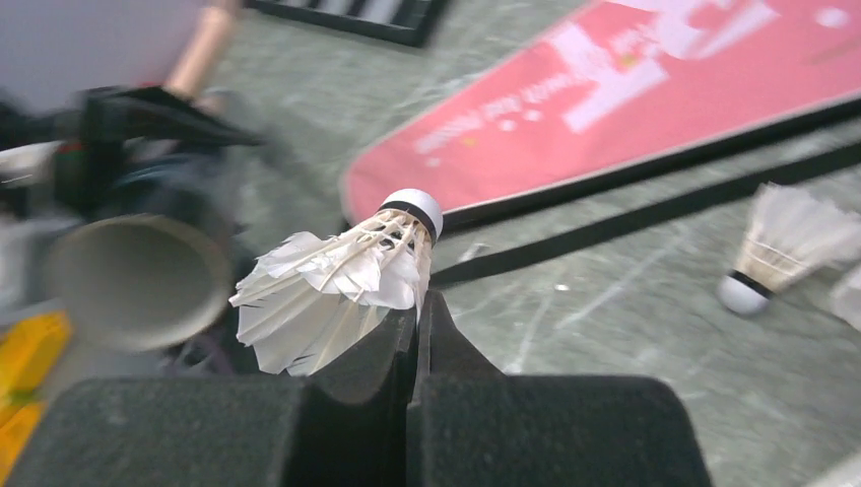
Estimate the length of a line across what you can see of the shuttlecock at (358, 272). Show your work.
Physical size ≈ 8.2 cm
Edges: (238, 340), (442, 226)
Size in the image = sqrt((442 - 238)^2 + (340 - 226)^2) = 234 px
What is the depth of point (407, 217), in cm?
15.9
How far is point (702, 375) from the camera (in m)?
0.303
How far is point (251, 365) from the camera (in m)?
0.458
